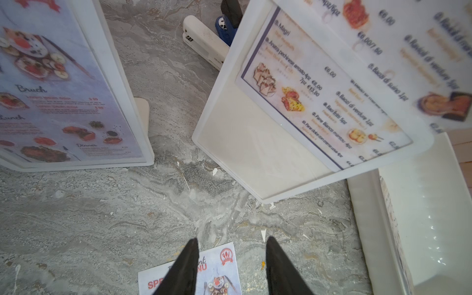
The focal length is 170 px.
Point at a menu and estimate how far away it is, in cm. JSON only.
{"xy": [292, 76], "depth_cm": 12.6}
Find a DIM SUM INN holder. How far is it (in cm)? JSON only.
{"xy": [248, 137], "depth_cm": 19.7}
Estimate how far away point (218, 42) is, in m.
0.292
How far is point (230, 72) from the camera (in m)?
0.151
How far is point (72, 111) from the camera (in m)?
0.148
